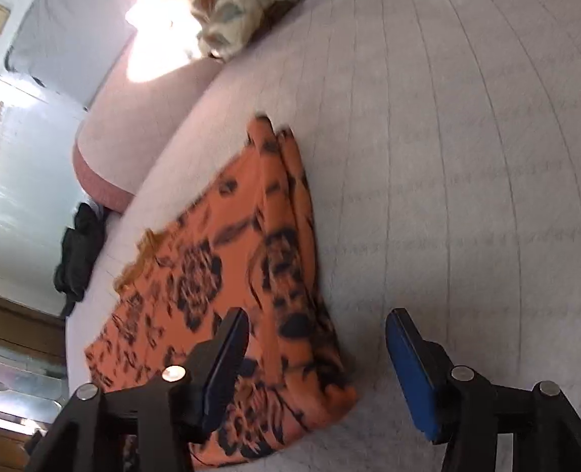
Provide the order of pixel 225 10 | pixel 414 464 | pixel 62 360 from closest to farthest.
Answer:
pixel 414 464 → pixel 225 10 → pixel 62 360

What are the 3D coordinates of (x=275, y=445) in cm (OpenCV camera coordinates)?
(-1.0, 10.8, 13.5)

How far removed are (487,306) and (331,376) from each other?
7.8cm

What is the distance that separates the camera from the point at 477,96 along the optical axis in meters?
0.151

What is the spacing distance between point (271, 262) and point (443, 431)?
0.133 meters

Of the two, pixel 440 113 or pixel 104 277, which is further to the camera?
pixel 104 277

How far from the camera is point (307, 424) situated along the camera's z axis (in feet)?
0.409

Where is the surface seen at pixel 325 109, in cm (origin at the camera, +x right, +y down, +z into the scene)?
(2.9, -10.9, 25.1)

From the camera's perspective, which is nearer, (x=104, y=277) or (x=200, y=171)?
(x=200, y=171)

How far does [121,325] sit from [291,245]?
358 mm

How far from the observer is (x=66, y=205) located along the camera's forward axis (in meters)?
0.972

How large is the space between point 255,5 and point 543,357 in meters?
0.537

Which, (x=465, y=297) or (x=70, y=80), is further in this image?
(x=70, y=80)

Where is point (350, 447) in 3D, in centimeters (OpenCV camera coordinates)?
(3.0, 11.4, 13.7)

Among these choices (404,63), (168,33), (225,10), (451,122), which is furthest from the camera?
(168,33)

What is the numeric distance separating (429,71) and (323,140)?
9.8cm

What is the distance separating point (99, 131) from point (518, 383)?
0.833 meters

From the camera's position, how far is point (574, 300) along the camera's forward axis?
0.289 ft

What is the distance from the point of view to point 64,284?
73.7cm

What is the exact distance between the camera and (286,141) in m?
0.248

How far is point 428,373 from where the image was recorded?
74 millimetres

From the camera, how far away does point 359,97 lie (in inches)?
8.89

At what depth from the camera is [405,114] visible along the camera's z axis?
0.187 meters
